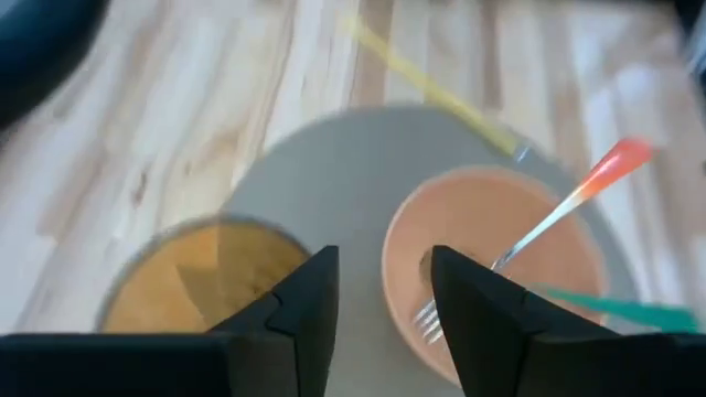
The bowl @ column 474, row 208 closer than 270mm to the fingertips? Yes.
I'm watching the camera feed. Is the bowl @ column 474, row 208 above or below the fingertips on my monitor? Above.
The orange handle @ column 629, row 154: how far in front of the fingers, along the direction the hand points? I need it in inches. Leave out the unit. 5.8
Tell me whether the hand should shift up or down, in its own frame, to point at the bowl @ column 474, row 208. down
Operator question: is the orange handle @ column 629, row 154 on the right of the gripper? Yes.
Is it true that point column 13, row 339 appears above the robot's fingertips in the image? No.
